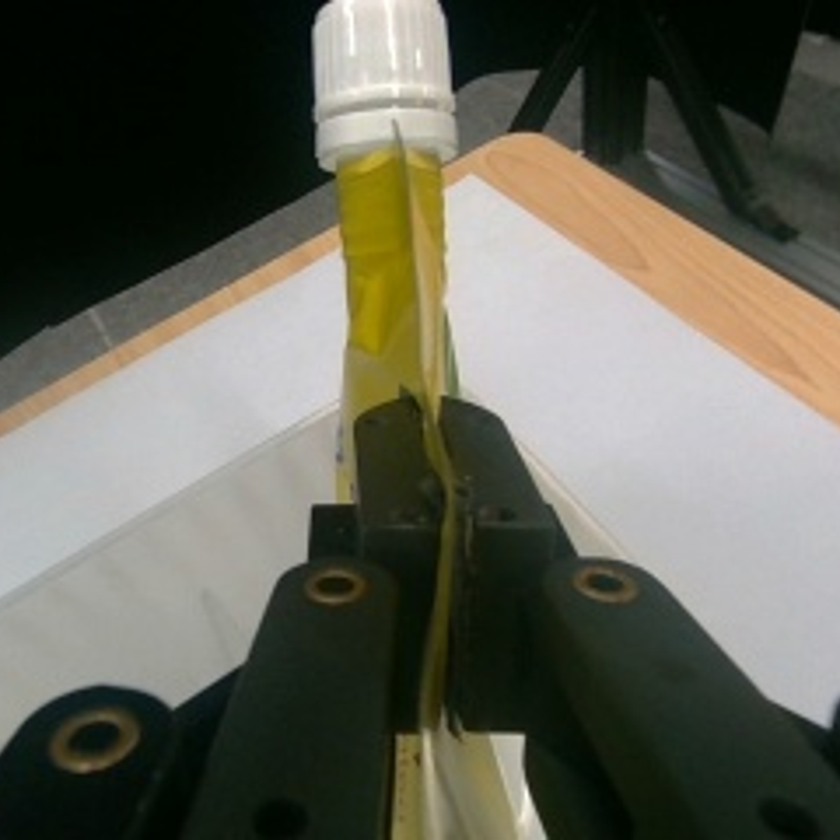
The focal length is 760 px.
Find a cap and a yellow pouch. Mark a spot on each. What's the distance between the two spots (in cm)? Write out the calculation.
Cap: at (379, 82), depth ~ 9.5 cm
Yellow pouch: at (397, 316), depth ~ 11.1 cm
Offset across the image ~ 2.7 cm
Depth offset = 11.1 - 9.5 = 1.6 cm
Total distance = sqrt(offset across the image**2 + depth offset**2) = sqrt(2.7**2 + 1.6**2) = 3.1 cm
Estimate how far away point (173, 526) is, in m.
0.214
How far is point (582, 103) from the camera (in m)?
1.462
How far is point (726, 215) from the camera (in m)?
1.265
